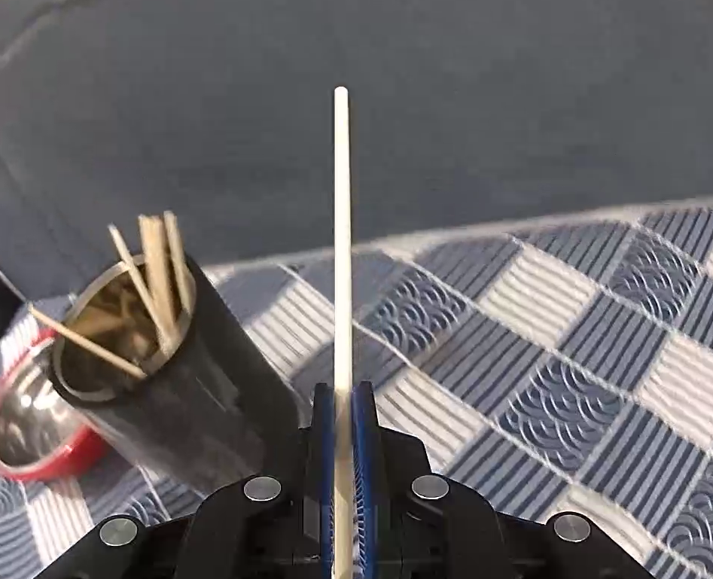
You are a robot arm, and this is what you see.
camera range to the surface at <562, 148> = 0.338 m
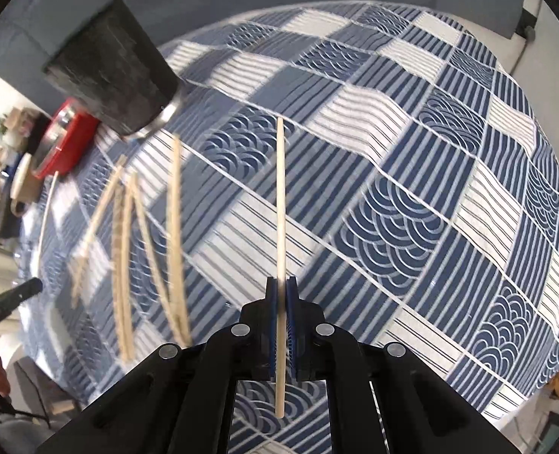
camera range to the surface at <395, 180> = 0.164 m
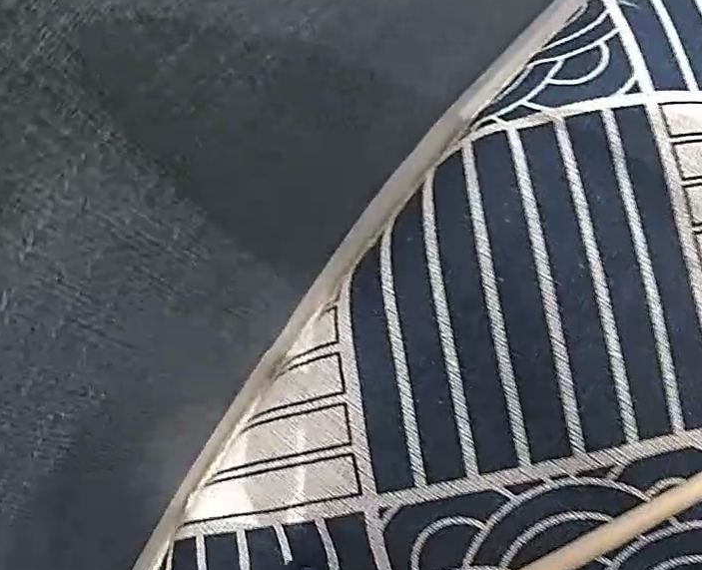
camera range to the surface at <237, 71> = 0.078 m
